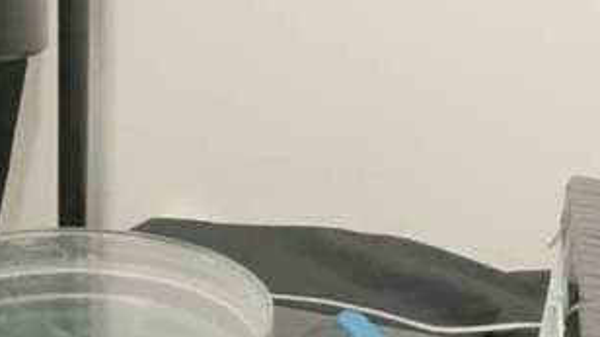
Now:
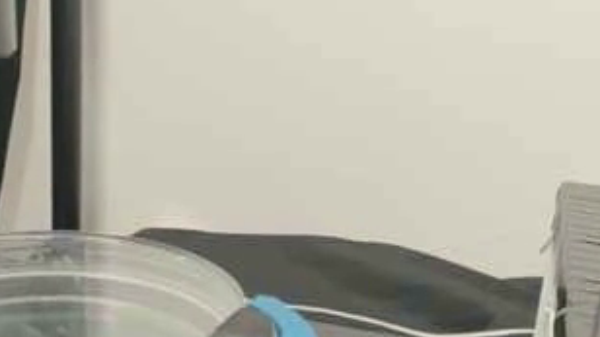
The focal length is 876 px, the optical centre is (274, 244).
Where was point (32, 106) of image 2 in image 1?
[38, 93]
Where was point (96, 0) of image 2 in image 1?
out of view
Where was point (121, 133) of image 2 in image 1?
[127, 123]
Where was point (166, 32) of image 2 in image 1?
[174, 22]
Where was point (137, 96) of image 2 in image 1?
[144, 86]
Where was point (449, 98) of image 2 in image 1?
[456, 92]
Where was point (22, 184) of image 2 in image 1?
[28, 173]
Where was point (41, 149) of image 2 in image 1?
[47, 138]
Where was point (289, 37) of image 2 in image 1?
[297, 29]
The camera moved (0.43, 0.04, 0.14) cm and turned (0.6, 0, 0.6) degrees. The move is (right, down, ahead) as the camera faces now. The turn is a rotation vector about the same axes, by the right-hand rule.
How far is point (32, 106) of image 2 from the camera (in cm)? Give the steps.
Match in image 1: (38, 93)
Lens distortion: small
With the camera's turn undone = (38, 93) rotated by (-0.6, 0, -0.6) degrees = (37, 105)
Parallax in x = 37 − 32 = 5 px, too small to triangulate
Depth by eye ≈ 88.7 cm
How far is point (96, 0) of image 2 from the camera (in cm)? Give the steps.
Match in image 1: out of view, so can't triangulate
Depth by eye ≈ 82.1 cm
